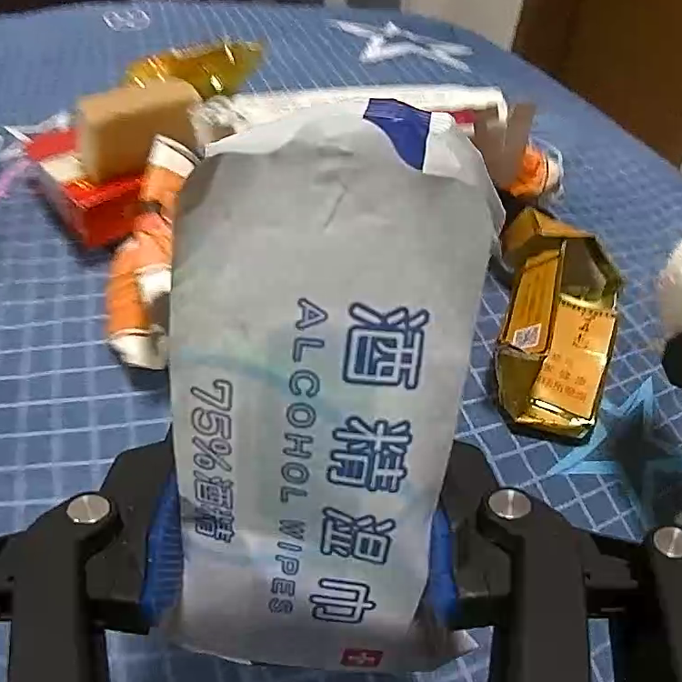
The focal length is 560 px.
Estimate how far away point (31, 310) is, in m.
0.209
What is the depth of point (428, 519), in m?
0.074
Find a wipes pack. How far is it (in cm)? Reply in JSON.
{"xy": [322, 376], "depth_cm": 7.2}
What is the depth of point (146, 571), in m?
0.066
